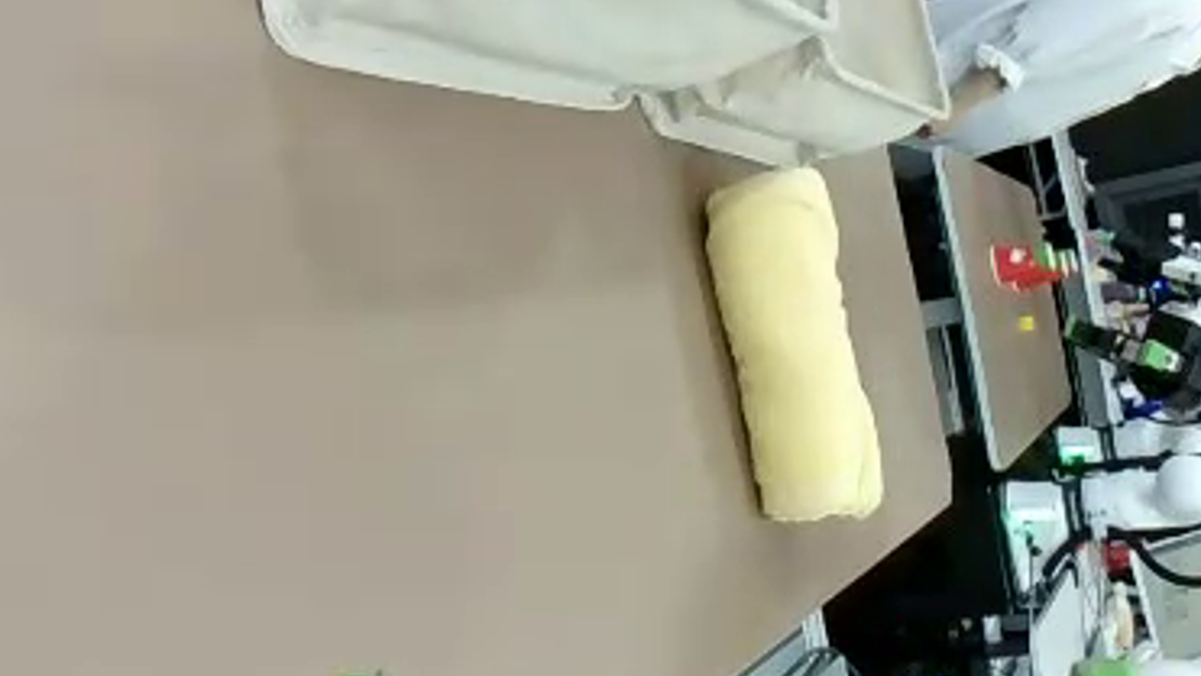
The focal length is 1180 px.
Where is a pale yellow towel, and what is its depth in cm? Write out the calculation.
Location: (768, 224)
Edges: (759, 174), (825, 514)
Apparent size = sqrt((825 - 759)^2 + (514 - 174)^2) = 346 px
True size ≈ 20.4 cm
Distance from the camera = focal length * true size / apparent size = 1180 * 20.4 / 346 = 69.6 cm
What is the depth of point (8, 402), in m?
0.274
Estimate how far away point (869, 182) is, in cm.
110.5
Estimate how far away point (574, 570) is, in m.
0.519
